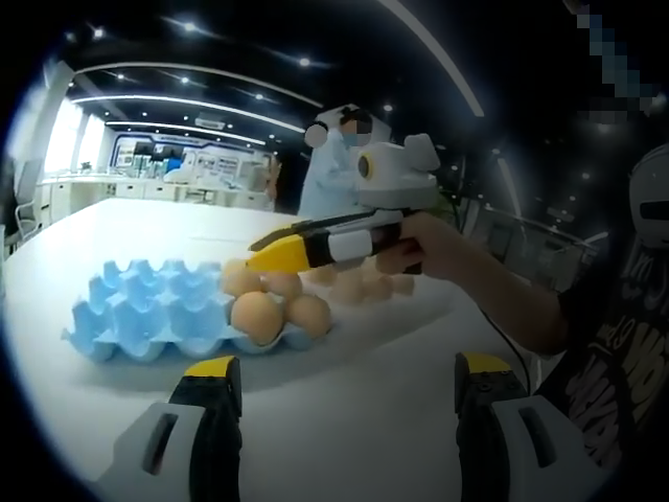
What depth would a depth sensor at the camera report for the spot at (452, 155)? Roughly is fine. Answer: about 374 cm
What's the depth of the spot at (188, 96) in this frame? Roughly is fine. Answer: about 296 cm
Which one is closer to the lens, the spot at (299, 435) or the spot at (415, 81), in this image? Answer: the spot at (299, 435)
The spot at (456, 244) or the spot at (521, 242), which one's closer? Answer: the spot at (456, 244)
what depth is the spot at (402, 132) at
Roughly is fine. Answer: about 375 cm
